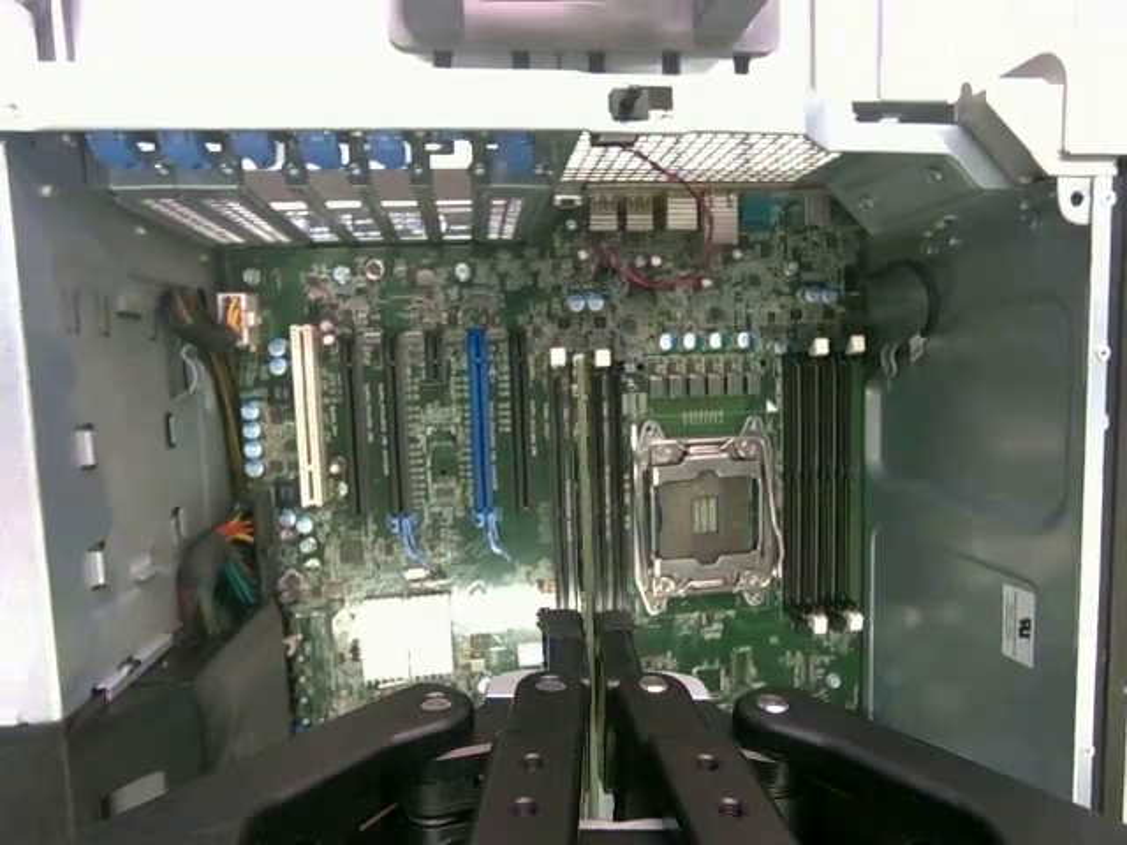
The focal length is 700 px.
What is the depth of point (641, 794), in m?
0.094
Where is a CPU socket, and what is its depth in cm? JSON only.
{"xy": [707, 518], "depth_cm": 36.9}
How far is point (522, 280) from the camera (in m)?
0.350
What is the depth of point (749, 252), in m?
0.363
